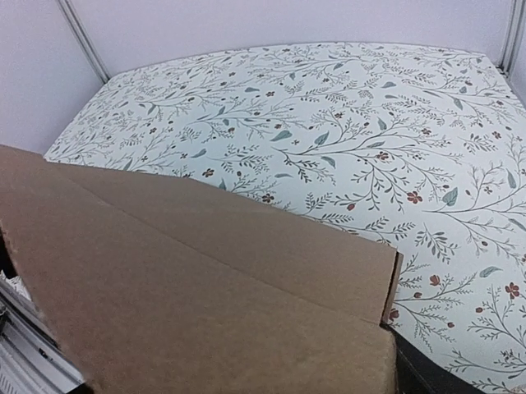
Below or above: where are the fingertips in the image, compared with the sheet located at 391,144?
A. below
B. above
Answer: A
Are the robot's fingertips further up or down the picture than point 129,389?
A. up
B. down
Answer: A
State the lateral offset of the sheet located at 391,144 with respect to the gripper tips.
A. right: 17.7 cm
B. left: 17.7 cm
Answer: A
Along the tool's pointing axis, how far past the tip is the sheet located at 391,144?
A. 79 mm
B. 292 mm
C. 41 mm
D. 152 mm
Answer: B
